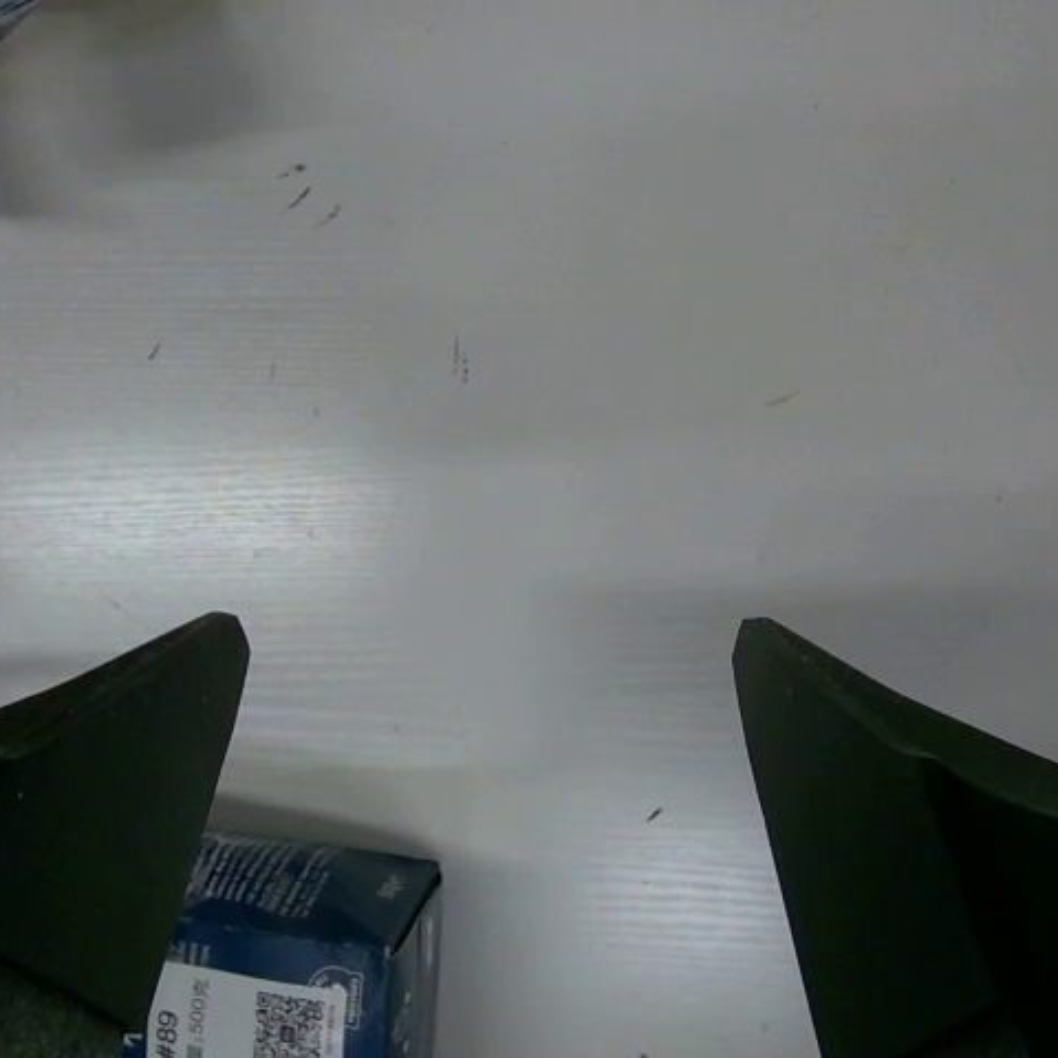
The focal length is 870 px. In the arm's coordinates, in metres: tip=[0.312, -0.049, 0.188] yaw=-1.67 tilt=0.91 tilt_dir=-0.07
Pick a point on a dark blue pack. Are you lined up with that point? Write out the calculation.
Dark blue pack: at (303, 957)
Where the gripper would land if lowered straight down: (526, 589)
Offset right in the image ≈ -0.064 m
Offset up in the image ≈ -0.106 m
Image right, in the arm's axes = (cos(yaw), sin(yaw)) = (cos(-1.67), sin(-1.67)) = (-0.099, -0.995)
Image up, in the arm's axes = (-sin(yaw), cos(yaw)) = (0.995, -0.099)
Move = offset right * image right + offset up * image up = -0.064 * (-0.099, -0.995) + (-0.106) * (0.995, -0.099) = (-0.099, 0.074) m
Goal = tip + move = (0.312, -0.049) + (-0.099, 0.074) = (0.213, 0.025) m
Length of the move = sqrt((-0.099)^2 + 0.074^2) = 0.124 m
Lined up (within 0.02 m)? 0.124 >= 0.02, so no
